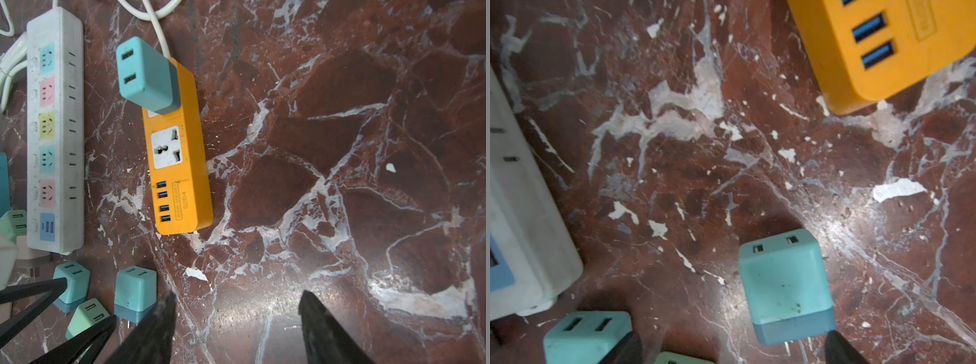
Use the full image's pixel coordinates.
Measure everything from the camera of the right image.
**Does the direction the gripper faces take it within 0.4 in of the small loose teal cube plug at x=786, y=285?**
No

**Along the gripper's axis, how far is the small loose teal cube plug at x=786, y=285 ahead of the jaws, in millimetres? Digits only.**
26

